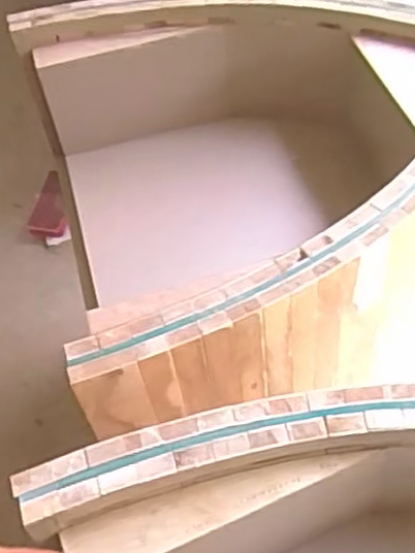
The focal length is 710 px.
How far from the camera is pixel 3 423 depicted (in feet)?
5.75

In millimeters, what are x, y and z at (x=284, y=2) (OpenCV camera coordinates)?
(104, -371, 944)

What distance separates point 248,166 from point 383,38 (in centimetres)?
27.6

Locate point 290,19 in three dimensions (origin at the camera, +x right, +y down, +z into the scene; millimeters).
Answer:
(114, -353, 959)

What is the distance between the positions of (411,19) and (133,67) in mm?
397

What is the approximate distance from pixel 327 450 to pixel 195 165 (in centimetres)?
63.1

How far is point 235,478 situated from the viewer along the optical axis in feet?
1.89

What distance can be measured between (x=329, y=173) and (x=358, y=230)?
1.354ft

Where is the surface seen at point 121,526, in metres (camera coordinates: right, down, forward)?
(-0.067, 0.196, 0.563)

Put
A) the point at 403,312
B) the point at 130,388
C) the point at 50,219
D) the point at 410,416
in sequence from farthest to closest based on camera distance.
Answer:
the point at 50,219 → the point at 403,312 → the point at 130,388 → the point at 410,416

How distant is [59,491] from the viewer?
21.65 inches

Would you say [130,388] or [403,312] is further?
[403,312]

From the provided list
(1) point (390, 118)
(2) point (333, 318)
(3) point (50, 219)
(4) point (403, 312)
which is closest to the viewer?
(2) point (333, 318)

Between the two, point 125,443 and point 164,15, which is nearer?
point 125,443

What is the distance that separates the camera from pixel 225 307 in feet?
2.13

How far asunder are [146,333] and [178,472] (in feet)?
0.45

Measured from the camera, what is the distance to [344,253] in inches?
26.58

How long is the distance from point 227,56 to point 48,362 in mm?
1067

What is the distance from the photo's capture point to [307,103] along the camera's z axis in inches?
41.02

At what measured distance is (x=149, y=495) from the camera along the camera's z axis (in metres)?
0.57

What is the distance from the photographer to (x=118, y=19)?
3.294 feet

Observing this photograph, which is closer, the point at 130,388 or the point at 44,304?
the point at 130,388

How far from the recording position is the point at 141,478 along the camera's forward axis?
55.2 centimetres
